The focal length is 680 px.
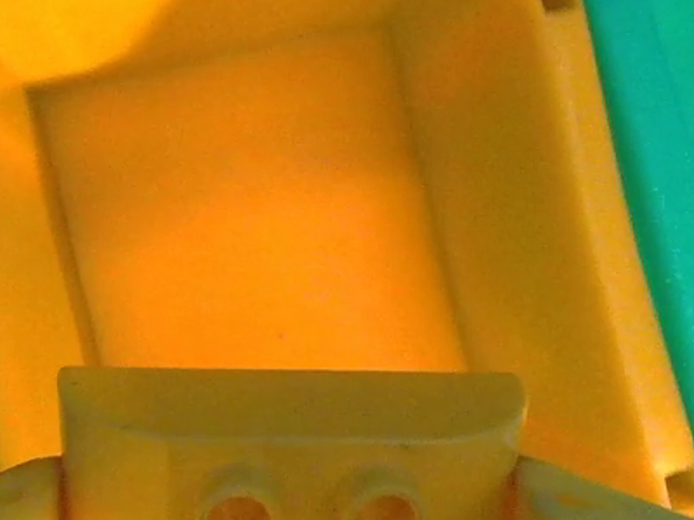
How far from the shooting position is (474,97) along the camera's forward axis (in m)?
0.15

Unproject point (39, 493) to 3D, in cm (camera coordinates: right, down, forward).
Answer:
(-3.7, 2.8, 7.8)

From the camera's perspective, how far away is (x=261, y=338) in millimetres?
182

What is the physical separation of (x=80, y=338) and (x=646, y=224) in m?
0.12

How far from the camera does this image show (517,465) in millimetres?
89

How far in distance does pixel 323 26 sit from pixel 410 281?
0.07 m

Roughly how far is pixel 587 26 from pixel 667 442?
0.07m

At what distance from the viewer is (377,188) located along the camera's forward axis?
18.9 centimetres

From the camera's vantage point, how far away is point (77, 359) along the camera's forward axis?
0.15m

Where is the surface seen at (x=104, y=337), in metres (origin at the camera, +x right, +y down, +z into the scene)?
(-0.065, 0.021, 0.174)

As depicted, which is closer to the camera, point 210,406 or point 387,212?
point 210,406

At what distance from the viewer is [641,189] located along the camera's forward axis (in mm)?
122

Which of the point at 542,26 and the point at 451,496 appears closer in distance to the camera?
the point at 451,496

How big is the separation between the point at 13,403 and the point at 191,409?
0.155ft

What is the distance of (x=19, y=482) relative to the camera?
0.08 meters

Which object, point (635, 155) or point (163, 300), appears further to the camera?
point (163, 300)

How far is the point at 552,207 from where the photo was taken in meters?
0.13
